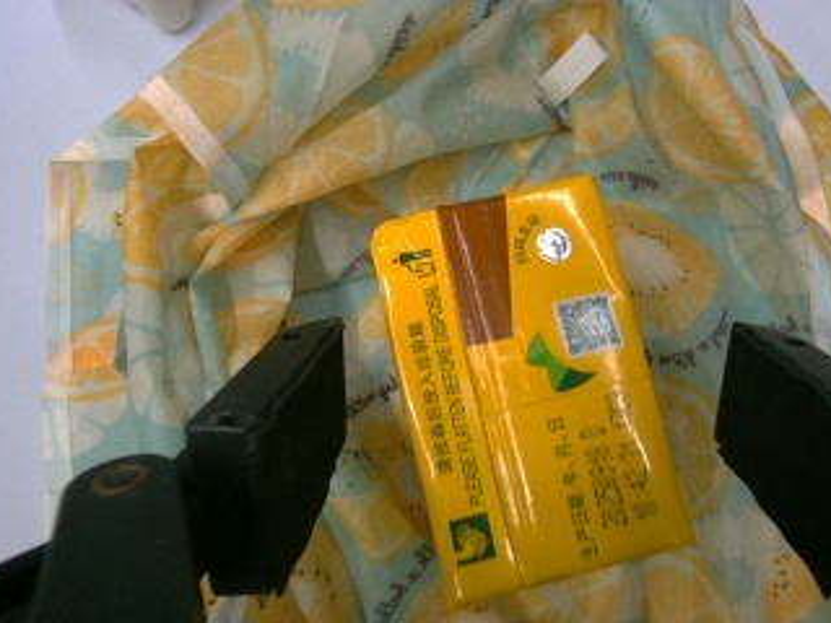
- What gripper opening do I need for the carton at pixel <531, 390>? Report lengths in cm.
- 4.0 centimeters
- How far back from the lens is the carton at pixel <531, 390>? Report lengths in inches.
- 3.6 inches
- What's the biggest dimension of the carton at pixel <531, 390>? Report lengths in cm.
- 6.2 centimeters
